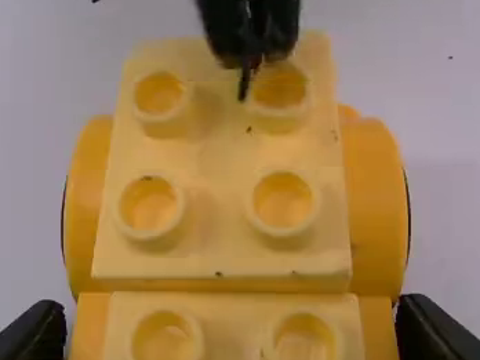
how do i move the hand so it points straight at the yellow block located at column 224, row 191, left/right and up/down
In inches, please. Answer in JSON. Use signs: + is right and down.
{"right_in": -0.1, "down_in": -1.4}

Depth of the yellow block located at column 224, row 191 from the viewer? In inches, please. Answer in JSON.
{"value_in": 2.7}

